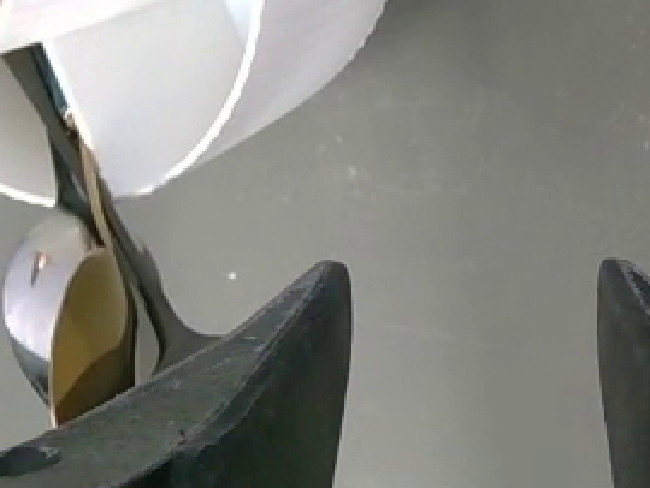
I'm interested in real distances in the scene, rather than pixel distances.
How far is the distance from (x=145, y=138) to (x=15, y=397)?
0.267 meters

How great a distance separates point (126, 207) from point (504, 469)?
0.578ft

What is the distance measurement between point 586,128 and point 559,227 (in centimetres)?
3.5

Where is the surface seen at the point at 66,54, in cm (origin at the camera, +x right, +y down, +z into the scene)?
(-6.2, -4.7, 23.9)

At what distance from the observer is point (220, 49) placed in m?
0.277

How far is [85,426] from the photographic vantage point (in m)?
0.090

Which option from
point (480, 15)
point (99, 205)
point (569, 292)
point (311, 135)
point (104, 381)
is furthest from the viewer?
point (311, 135)

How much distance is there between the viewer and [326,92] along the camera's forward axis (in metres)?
0.316

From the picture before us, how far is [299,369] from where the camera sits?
0.356ft

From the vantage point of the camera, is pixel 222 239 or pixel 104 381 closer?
pixel 104 381

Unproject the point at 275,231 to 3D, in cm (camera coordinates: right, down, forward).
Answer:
(-1.7, -0.5, 35.3)

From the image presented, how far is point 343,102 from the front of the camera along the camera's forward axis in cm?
31.4

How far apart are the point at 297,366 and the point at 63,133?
0.168 metres

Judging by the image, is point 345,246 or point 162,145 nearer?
point 162,145

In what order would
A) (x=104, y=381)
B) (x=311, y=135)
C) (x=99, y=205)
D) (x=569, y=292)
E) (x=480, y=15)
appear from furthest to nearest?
(x=311, y=135) > (x=569, y=292) > (x=480, y=15) > (x=99, y=205) > (x=104, y=381)

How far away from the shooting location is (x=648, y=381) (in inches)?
3.93

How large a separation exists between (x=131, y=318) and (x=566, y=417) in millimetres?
167

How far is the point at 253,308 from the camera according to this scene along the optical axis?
0.375 meters

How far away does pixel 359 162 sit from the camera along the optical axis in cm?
32.1

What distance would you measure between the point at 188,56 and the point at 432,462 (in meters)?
0.182

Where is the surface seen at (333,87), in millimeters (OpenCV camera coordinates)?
(3, -52, 314)

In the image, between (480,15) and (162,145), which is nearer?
(162,145)

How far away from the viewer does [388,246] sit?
0.330m
